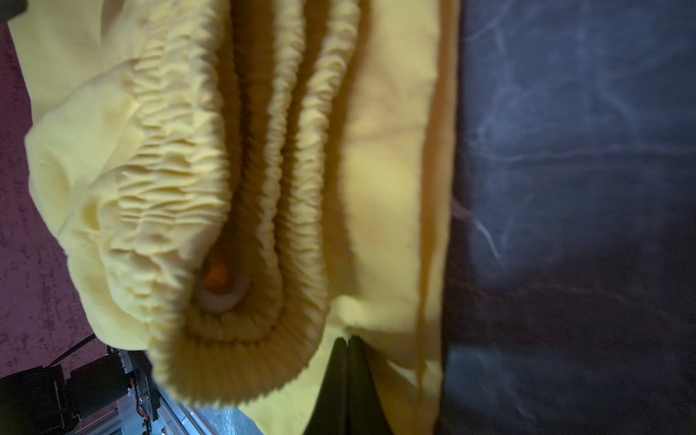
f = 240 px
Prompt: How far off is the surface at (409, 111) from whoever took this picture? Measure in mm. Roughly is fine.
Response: approx. 67mm

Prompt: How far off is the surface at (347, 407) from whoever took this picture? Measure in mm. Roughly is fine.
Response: approx. 64mm

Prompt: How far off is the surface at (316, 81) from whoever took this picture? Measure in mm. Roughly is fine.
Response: approx. 68mm

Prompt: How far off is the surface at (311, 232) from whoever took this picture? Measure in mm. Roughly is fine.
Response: approx. 76mm

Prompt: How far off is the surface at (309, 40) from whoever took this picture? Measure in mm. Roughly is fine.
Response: approx. 68mm

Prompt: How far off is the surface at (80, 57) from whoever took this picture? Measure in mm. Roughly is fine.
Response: approx. 148mm

